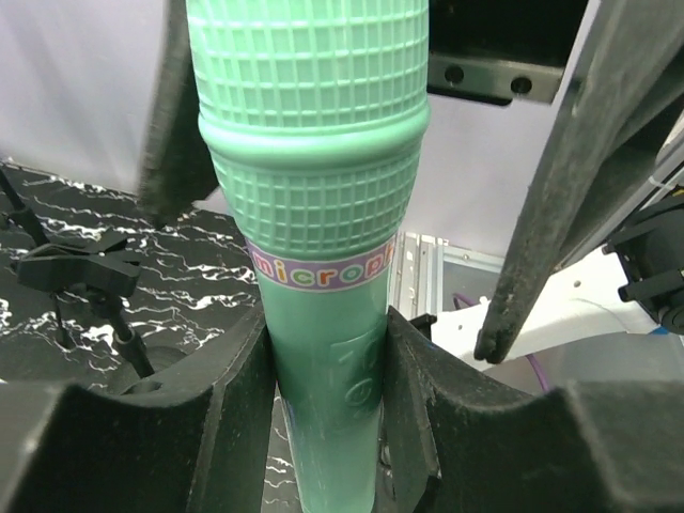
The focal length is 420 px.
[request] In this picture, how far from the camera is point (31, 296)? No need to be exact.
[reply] It's 58 cm away.
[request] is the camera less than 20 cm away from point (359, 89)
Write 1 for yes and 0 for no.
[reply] 1
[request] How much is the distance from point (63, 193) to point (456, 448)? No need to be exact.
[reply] Straight line: 81 cm.
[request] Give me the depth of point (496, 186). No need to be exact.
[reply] Point (496, 186) sits about 64 cm away.
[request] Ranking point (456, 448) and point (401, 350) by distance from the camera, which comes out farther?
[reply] Point (401, 350) is deeper.
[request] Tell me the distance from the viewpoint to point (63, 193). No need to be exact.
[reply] About 70 cm.
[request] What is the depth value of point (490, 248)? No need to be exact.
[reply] Depth: 75 cm.
